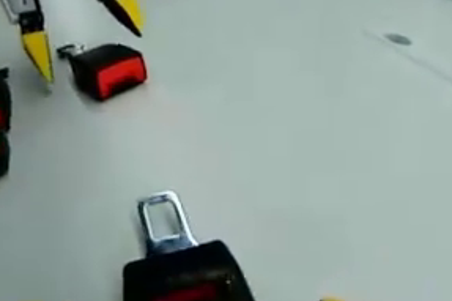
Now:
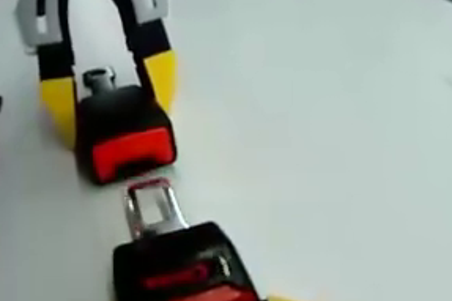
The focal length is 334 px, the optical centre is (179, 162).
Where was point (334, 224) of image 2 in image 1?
[247, 113]
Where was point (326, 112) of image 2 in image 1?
[251, 55]
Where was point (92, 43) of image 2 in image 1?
[75, 27]
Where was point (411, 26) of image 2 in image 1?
out of view
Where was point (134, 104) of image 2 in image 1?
[108, 53]
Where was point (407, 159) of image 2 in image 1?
[313, 79]
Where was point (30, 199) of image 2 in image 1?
[38, 120]
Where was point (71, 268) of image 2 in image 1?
[68, 149]
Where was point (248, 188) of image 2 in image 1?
[186, 98]
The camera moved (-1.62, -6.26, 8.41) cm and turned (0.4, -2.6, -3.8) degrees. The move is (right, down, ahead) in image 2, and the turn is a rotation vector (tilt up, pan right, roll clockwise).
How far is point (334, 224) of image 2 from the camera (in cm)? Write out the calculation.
Same point in image 1: (247, 113)
Lens distortion: too large to triangulate
Estimated depth ~ 15.6 cm
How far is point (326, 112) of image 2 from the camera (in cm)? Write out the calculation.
Same point in image 1: (251, 55)
Lens distortion: too large to triangulate
Estimated depth ~ 23.0 cm
